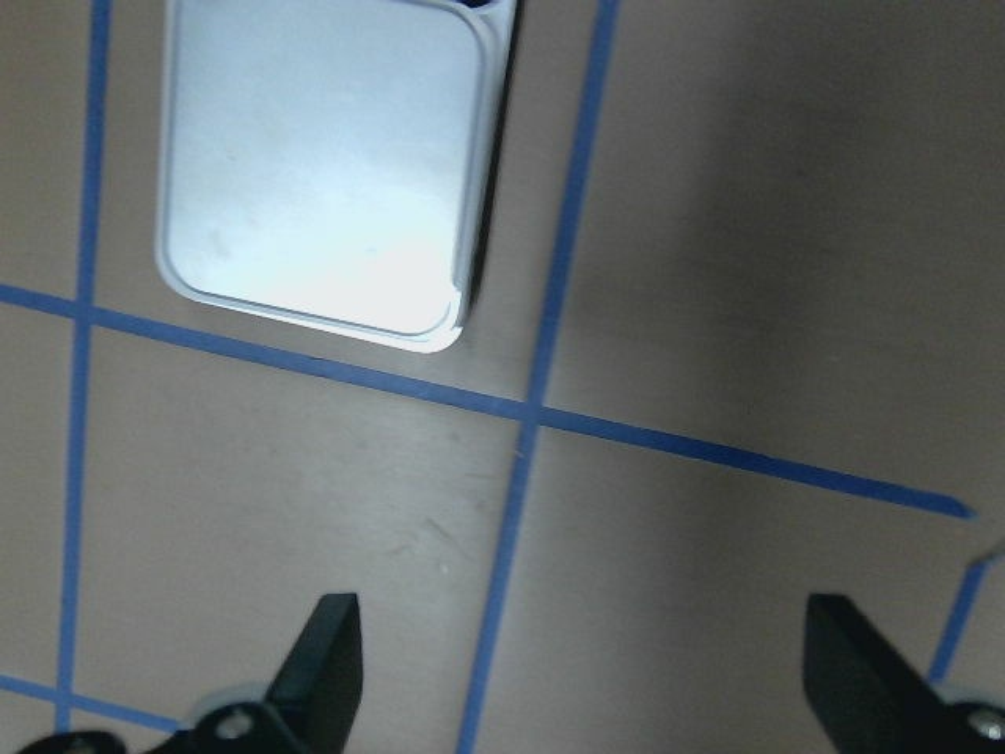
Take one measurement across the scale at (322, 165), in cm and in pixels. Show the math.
True span ≈ 16.2 cm
Edges: (161, 161), (492, 177)
Span in the image = √((492 - 161)² + (177 - 161)²) = 331 px
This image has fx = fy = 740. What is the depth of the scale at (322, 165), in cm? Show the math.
Distance = focal length · true span / span in the image = 740 · 16.2 / 331 = 36.2 cm
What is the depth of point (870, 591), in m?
0.399
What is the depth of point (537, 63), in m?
0.344
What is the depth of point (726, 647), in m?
0.412
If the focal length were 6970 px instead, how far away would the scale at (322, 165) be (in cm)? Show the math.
Distance = focal length · true span / span in the image = 6970 · 16.2 / 331 = 341.1 cm
